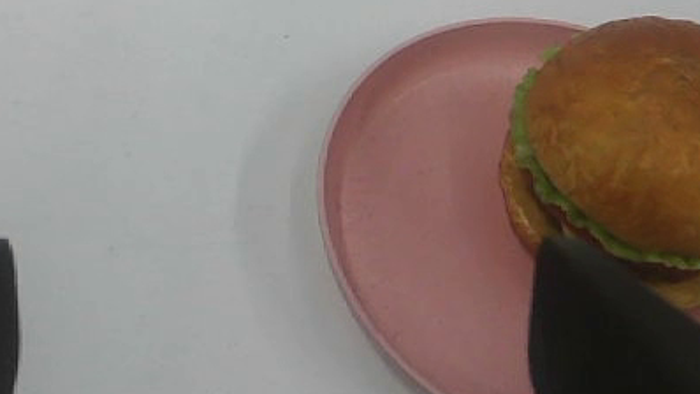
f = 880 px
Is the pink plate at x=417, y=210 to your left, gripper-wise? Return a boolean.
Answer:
False
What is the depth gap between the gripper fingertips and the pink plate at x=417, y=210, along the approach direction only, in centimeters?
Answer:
Roughly 24.0 centimeters ahead of the tips.
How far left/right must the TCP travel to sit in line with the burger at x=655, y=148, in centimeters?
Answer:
That's 13.5 centimeters to the right.
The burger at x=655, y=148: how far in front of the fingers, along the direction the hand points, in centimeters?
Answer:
Estimated 17.3 centimeters.
